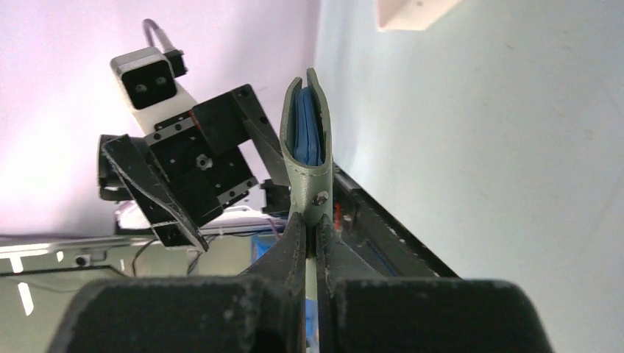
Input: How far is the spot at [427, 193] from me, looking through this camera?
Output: 406 mm.
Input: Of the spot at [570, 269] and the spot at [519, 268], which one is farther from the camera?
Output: The spot at [519, 268].
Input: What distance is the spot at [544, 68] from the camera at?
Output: 263 mm.
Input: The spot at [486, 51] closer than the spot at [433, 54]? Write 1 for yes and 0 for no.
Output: 1
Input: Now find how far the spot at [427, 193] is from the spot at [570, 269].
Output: 177 mm.
